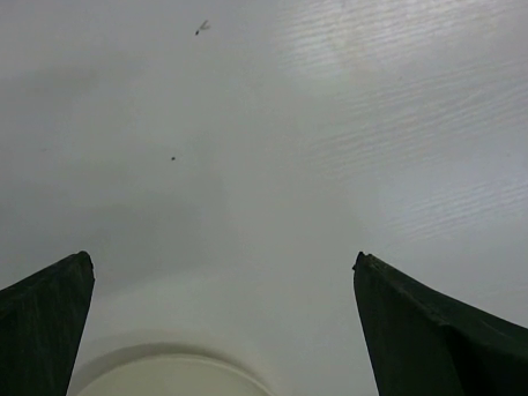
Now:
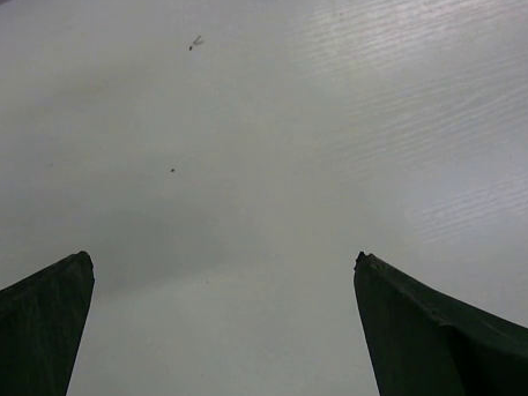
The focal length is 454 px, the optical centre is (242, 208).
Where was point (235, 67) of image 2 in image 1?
[242, 54]
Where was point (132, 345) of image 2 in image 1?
[123, 341]
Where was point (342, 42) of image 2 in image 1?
[351, 33]
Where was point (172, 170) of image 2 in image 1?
[172, 158]
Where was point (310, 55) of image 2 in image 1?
[318, 46]
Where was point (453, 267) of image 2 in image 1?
[450, 263]
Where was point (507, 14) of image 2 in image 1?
[512, 13]
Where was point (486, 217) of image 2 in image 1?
[484, 214]
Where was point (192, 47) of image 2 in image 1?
[198, 32]
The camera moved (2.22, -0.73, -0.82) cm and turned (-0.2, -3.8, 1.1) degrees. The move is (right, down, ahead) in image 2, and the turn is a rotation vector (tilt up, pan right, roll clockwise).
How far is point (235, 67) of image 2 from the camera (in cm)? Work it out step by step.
Same point in image 1: (242, 54)
Lens distortion: small
Without the rotation = (242, 54) rotated by (0.2, 3.8, -1.1) degrees = (269, 52)
Shift in x = 269 - 235 = 34 px
Pixels from centre = 269 - 242 = 27 px
Depth = (focal length * move right - pixels from centre * move ahead) / shift = (454 * 2.22 - 27 * (-0.82)) / 34 = (1007.88 - (-22.14)) / 34 = 1030.02 / 34 = 30.3 cm
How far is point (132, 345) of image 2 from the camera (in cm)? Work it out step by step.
Same point in image 1: (123, 341)
Lens distortion: small
Without the rotation = (123, 341) rotated by (0.2, 3.8, -1.1) degrees = (157, 339)
Shift in x = 157 - 132 = 25 px
Pixels from centre = 157 - 242 = -85 px
Depth = (focal length * move right - pixels from centre * move ahead) / shift = (454 * 2.22 - (-85) * (-0.82)) / 25 = (1007.88 - 69.7) / 25 = 938.18 / 25 = 37.5 cm
